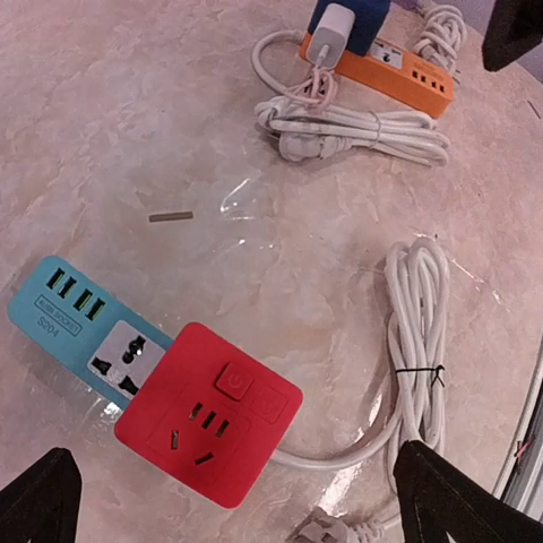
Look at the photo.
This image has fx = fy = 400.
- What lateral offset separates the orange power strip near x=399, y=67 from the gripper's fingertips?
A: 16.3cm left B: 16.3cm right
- B
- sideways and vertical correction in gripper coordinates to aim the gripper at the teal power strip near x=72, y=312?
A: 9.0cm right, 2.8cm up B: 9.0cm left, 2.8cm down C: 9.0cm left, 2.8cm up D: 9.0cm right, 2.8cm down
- B
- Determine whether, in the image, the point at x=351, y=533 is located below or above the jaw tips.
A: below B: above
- A
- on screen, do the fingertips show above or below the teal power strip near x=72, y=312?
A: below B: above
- A
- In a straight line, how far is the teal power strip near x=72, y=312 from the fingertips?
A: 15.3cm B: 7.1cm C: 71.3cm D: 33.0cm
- A
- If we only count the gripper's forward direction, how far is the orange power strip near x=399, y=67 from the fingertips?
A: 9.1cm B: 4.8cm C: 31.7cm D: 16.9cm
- C
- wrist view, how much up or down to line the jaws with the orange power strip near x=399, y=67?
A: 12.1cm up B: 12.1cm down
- A
